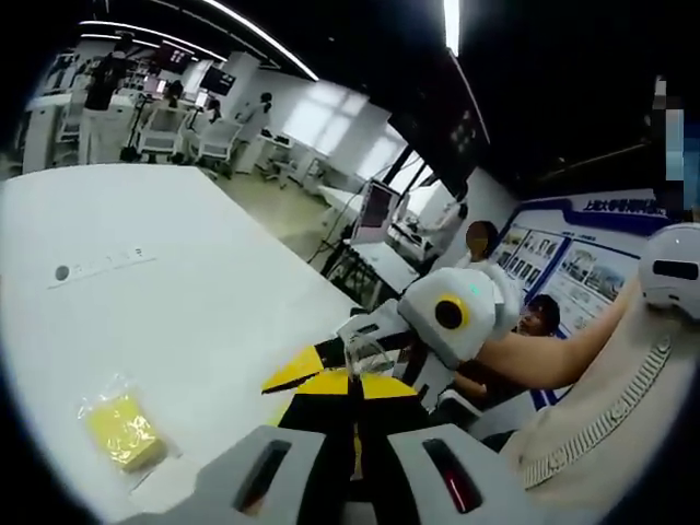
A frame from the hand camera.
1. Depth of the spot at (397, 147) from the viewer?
434.3cm
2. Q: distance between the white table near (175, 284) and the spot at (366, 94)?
542.4cm
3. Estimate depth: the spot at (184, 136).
218.4cm
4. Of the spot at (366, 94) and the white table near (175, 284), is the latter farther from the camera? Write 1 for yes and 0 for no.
0
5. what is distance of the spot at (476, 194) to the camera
395.1cm
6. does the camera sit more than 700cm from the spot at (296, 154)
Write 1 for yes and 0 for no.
0
